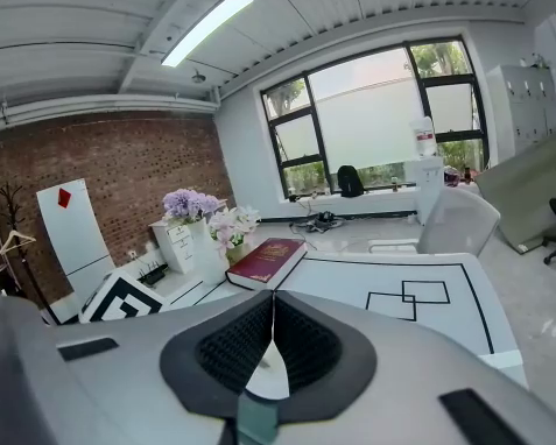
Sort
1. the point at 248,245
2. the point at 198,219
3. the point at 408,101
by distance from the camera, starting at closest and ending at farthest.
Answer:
the point at 198,219
the point at 248,245
the point at 408,101

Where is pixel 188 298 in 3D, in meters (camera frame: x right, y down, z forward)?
(-0.263, 0.228, 0.469)

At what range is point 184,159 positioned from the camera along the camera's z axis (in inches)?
112.91

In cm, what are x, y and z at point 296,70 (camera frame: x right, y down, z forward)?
(32.2, -256.1, 236.1)

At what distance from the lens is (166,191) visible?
260.4 centimetres

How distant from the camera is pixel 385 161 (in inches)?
95.90

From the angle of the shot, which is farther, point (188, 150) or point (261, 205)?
point (261, 205)

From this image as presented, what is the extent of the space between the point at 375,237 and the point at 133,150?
3661 mm

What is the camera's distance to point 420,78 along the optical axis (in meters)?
1.64

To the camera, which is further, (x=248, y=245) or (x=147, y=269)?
(x=147, y=269)

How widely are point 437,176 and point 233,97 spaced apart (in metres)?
3.69

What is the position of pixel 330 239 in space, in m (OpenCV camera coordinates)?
(0.705, 0.232, 2.319)

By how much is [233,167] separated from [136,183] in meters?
1.95

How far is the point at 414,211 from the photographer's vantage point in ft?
7.27

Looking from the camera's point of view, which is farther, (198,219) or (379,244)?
(379,244)

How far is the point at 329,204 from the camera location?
9.370ft

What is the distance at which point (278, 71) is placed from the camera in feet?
7.86

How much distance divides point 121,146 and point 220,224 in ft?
9.13

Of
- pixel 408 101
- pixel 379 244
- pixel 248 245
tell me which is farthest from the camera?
pixel 408 101

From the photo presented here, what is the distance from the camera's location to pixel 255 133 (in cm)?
307.0

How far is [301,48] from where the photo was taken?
1.96 m

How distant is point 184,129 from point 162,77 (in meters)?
1.02

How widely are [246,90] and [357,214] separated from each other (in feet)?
9.98
